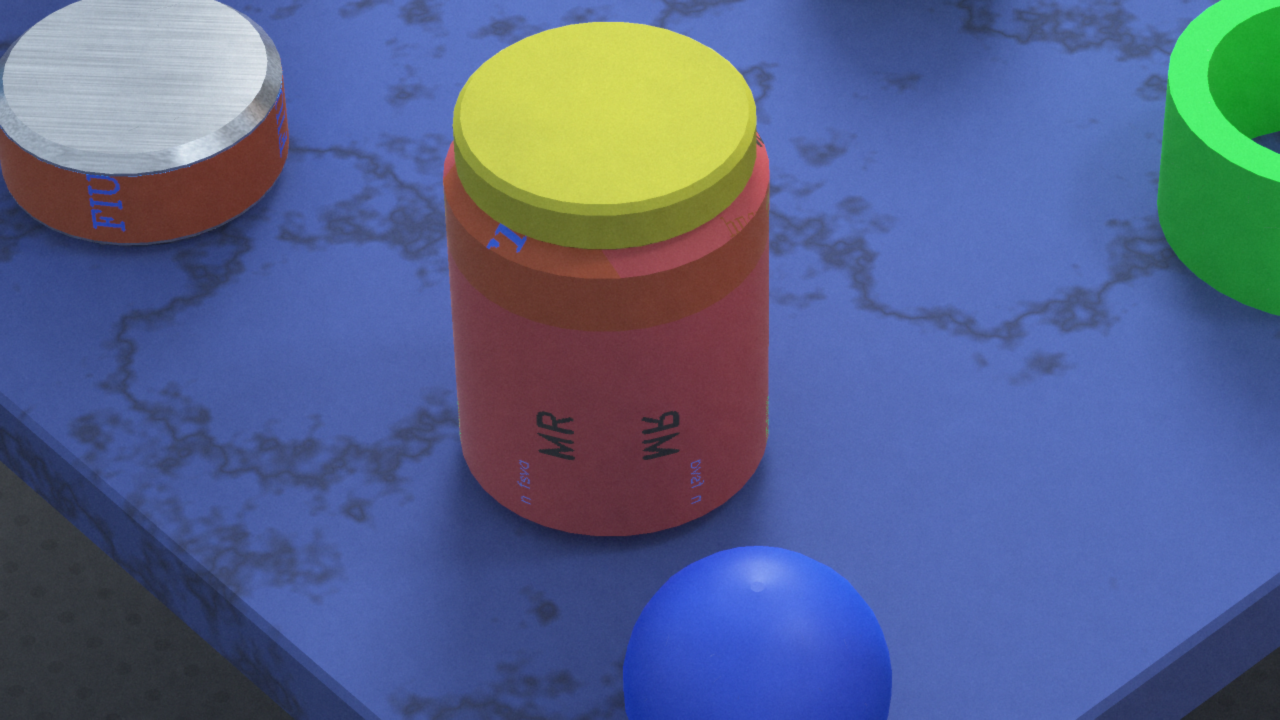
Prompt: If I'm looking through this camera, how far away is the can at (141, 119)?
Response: ~119.0 centimeters

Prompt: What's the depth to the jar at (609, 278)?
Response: ~104.1 centimeters

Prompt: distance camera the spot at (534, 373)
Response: ~106.9 centimeters

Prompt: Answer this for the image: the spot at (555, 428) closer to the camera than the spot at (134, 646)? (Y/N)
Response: Y

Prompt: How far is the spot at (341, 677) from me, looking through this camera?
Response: ~107.5 centimeters

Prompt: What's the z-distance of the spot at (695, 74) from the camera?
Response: ~106.9 centimeters

